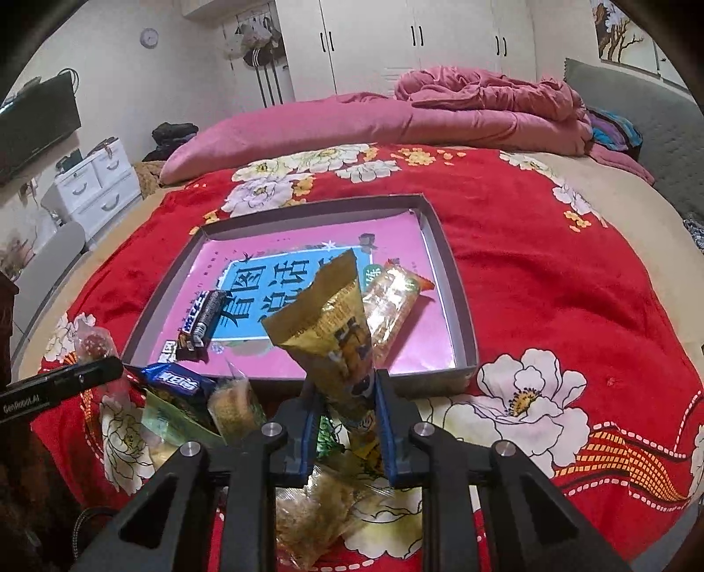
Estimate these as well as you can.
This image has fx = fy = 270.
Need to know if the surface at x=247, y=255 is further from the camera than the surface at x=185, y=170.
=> No
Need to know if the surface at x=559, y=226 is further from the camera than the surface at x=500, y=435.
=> Yes
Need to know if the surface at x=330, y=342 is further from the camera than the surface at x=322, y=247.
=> No
